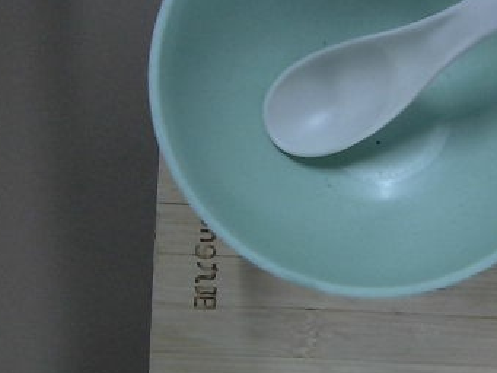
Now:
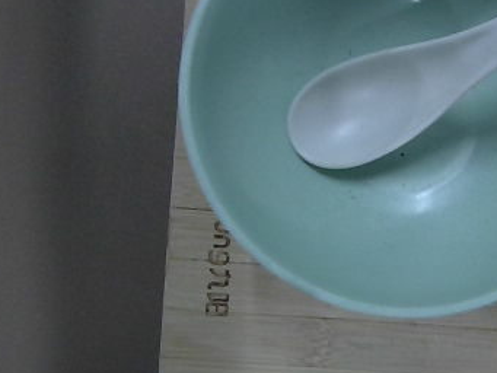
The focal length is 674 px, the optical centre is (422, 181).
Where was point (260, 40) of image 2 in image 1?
[232, 31]
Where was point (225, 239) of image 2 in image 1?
[210, 233]
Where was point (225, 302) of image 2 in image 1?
[212, 295]
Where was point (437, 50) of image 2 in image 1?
[407, 36]
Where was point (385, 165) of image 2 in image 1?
[361, 153]
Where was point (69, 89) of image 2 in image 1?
[56, 90]
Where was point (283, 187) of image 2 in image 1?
[259, 175]
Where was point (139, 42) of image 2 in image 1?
[123, 42]
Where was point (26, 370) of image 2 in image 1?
[20, 367]
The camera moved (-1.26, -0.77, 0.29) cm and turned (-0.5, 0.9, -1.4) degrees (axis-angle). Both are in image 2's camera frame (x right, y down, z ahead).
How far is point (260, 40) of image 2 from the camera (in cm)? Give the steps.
Same point in image 1: (232, 31)
Lens distortion: small
Without the rotation = (232, 31) rotated by (0.5, -0.9, 1.4) degrees = (224, 19)
Parallax in x = 224 − 260 = -36 px
Pixels from centre = 224 − 422 = -198 px
Depth = (focal length × move right − pixels from centre × move ahead) / parallax = (674 × (-1.26) − (-198) × 0.29) / (-36) = (-849.24 − (-57.42)) / (-36) = -791.82 / (-36) = 22.0 cm
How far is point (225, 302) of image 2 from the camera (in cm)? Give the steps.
Same point in image 1: (212, 295)
Lens distortion: small
Without the rotation = (212, 295) rotated by (0.5, -0.9, 1.4) degrees = (198, 284)
Parallax in x = 198 − 225 = -27 px
Pixels from centre = 198 − 422 = -224 px
Depth = (focal length × move right − pixels from centre × move ahead) / parallax = (674 × (-1.26) − (-224) × 0.29) / (-27) = (-849.24 − (-64.96)) / (-27) = -784.28 / (-27) = 29.0 cm
